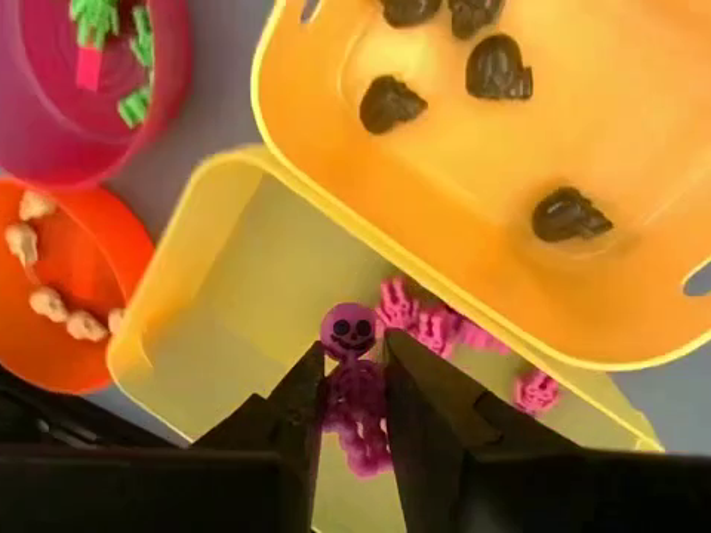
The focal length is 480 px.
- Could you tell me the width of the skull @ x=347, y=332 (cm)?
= 1.1
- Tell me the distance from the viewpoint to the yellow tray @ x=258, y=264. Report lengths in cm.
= 23.8
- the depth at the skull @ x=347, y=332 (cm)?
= 10.4
